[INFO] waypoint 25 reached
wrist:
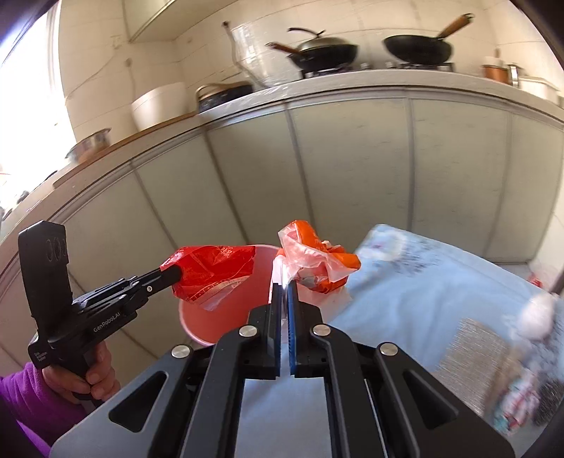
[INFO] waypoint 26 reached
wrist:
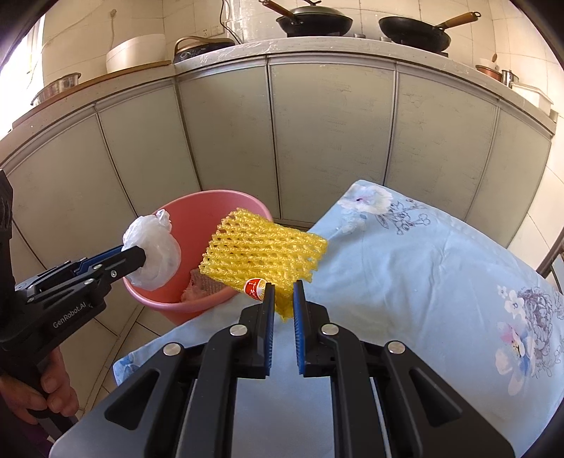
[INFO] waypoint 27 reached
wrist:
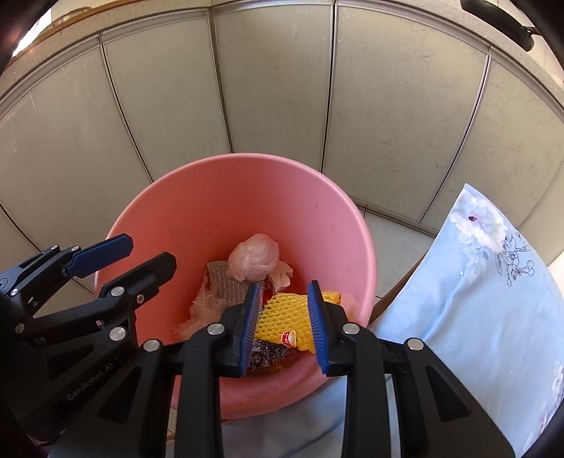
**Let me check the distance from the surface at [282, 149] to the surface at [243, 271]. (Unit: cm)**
57.9

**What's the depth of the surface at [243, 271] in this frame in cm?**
27.0

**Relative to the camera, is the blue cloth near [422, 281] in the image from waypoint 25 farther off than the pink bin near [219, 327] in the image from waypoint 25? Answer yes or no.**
No.

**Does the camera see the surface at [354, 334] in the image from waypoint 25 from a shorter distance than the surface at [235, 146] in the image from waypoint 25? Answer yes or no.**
Yes.

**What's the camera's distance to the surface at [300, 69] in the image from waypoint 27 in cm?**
47.5

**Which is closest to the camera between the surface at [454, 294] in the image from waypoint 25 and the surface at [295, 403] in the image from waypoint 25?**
surface at [295, 403] in the image from waypoint 25

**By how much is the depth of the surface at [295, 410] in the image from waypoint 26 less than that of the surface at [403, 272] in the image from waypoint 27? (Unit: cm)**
52.2

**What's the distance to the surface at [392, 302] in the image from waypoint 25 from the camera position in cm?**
26.2

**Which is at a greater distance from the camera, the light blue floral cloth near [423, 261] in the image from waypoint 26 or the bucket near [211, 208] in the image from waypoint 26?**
bucket

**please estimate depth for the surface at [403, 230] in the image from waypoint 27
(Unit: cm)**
73.8

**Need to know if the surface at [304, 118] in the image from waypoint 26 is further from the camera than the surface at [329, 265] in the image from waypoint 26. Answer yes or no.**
Yes.

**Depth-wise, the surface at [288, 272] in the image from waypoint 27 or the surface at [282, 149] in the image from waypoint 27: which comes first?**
surface at [288, 272] in the image from waypoint 27

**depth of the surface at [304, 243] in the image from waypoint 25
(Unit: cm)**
12.1

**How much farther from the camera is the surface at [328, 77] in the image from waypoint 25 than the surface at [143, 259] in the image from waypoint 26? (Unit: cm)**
36.6

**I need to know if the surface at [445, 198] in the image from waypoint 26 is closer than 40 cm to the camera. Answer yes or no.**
No.

